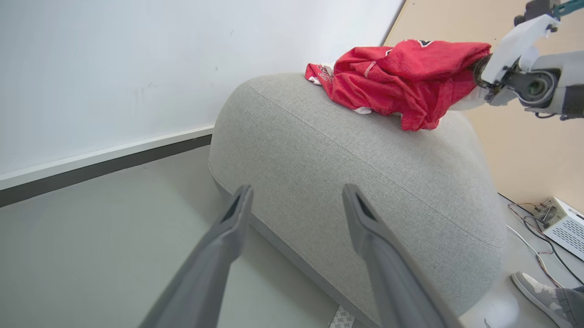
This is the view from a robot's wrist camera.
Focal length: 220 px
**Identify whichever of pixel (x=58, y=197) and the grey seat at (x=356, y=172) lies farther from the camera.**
pixel (x=58, y=197)

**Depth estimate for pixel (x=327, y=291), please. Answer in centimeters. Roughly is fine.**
43 centimeters

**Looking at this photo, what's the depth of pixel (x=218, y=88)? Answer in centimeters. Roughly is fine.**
65 centimeters

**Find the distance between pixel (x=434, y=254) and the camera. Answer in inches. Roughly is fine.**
12 inches

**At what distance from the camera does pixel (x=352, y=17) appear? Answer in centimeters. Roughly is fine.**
99 centimeters

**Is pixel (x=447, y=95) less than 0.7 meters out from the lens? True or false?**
true

